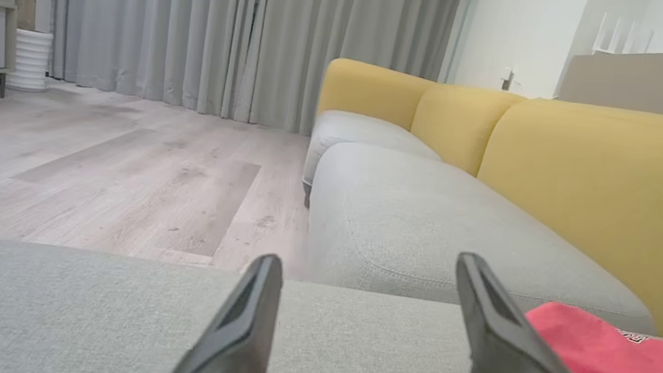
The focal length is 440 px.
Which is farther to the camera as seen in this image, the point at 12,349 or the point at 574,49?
the point at 574,49

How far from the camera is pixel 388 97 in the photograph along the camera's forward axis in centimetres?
281.4

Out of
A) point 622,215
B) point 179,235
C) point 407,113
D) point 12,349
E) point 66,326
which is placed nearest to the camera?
point 12,349

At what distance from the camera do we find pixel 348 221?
79.9 cm

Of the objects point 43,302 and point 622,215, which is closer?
point 43,302

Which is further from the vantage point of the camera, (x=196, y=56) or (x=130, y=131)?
(x=196, y=56)

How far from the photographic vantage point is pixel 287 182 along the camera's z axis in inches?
86.23

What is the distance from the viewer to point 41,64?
286.5cm

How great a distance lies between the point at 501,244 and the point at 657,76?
985 millimetres

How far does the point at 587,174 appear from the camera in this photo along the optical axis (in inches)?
40.81

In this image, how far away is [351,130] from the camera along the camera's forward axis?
2.000m

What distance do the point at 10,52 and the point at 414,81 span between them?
89.24 inches

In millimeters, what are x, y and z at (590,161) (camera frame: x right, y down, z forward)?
(636, -62, 1038)

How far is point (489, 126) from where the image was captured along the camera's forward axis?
1.703 metres

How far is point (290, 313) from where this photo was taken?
370 millimetres

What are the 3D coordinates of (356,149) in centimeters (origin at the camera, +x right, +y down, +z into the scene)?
(8.3, -11.7, 142.5)

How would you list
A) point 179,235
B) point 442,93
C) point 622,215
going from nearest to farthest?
point 622,215 < point 179,235 < point 442,93

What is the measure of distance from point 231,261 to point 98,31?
295.5 cm

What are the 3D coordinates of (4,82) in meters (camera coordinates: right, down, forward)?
(-1.791, -0.570, 2.564)

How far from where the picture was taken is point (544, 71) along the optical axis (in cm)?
196.8

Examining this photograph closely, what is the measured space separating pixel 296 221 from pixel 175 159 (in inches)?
31.00

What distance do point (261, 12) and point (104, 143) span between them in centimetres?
183.7

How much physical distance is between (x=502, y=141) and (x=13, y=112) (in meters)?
2.329
